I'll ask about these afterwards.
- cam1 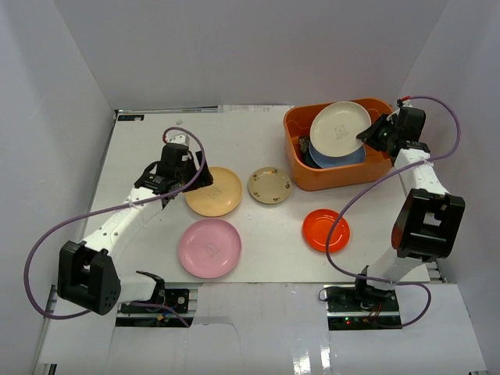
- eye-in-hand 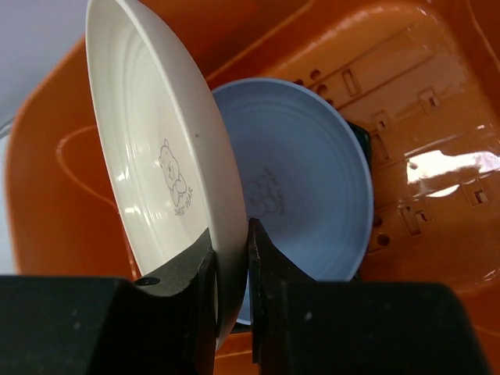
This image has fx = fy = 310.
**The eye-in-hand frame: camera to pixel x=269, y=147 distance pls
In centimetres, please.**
23.8 cm

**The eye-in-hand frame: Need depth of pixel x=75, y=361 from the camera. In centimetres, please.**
2.9 cm

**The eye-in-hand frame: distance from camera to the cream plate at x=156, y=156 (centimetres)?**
21.4 cm

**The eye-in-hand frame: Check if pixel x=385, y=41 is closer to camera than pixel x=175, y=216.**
nope

